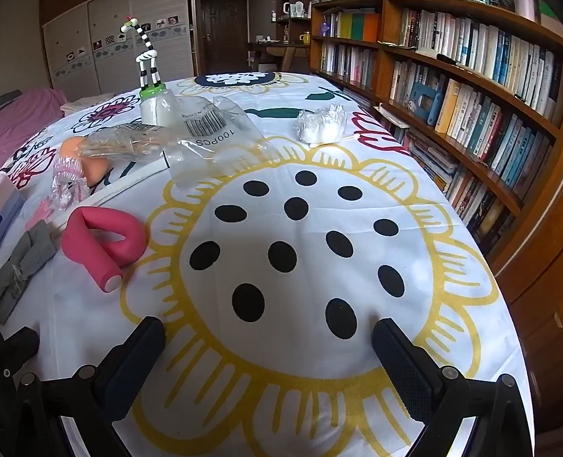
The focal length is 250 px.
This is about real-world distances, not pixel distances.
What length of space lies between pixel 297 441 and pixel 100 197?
0.21m

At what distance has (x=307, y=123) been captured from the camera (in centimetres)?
21.3

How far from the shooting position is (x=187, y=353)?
97 mm

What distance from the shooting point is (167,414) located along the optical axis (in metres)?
0.08

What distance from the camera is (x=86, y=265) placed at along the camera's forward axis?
100 millimetres

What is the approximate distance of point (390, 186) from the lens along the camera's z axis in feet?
0.62

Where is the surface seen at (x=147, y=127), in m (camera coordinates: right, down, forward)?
(-0.110, -0.088, 0.172)

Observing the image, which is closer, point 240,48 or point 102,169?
point 102,169

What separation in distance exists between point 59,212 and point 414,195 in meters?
0.31

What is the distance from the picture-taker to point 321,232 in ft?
0.49

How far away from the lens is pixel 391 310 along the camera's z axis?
0.12 metres

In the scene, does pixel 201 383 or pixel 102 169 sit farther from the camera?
pixel 102 169

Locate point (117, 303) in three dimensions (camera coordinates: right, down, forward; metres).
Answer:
(-0.090, 0.040, 0.110)

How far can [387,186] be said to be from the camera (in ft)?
0.62

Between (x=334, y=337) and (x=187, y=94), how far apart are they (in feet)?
1.36

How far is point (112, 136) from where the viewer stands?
0.511 feet

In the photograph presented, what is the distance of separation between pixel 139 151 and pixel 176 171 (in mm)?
43

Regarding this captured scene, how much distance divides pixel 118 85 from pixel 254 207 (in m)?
3.87

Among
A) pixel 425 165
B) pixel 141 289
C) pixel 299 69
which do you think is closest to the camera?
pixel 141 289

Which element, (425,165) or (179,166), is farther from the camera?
(425,165)

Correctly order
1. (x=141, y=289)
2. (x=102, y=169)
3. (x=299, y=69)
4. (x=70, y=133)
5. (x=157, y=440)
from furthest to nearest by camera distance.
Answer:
(x=299, y=69) > (x=70, y=133) > (x=102, y=169) > (x=141, y=289) > (x=157, y=440)

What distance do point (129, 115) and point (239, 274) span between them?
343mm

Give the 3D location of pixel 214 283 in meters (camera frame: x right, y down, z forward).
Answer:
(-0.035, 0.029, 0.123)
